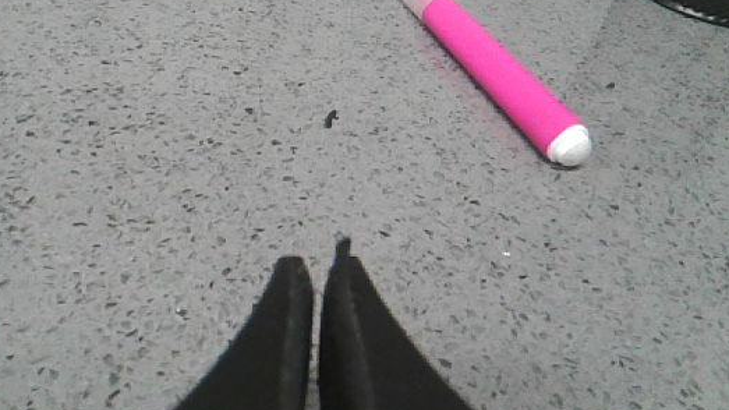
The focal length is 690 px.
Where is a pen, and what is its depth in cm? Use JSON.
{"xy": [554, 130], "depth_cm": 22.6}
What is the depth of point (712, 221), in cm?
22.0
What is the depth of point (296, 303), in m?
0.094
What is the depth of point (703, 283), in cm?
19.7
